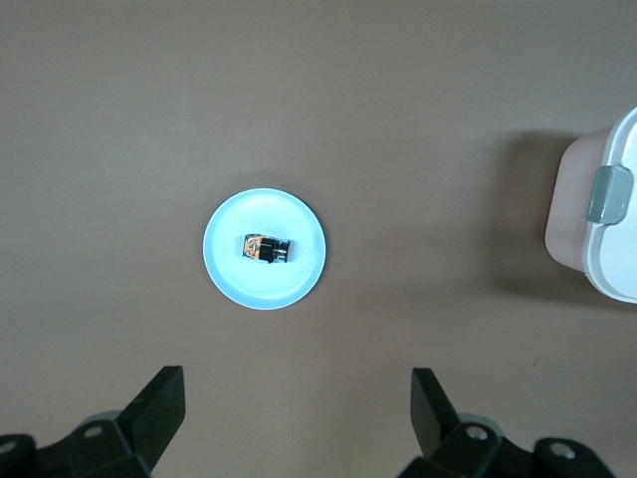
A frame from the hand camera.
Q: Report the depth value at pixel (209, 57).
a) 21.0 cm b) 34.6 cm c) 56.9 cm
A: c) 56.9 cm
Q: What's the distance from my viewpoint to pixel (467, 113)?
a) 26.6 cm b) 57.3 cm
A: b) 57.3 cm
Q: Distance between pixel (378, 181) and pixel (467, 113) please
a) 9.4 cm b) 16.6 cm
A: b) 16.6 cm
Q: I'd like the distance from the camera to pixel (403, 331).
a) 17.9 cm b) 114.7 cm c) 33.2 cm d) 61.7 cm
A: d) 61.7 cm
